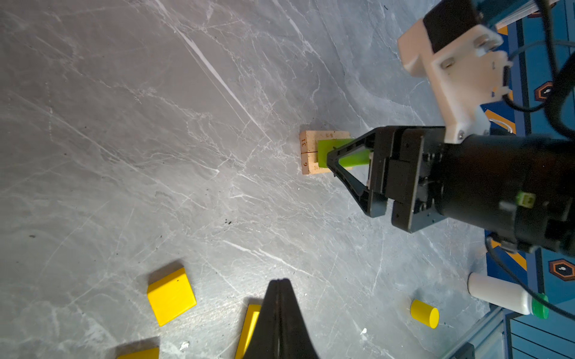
**Question:** Estimate the gripper-frame move that brings the fingertips to the yellow cube at (170, 294). [metres]
**Answer:** 0.090m to the left, 0.071m down and 0.049m forward in the gripper frame.

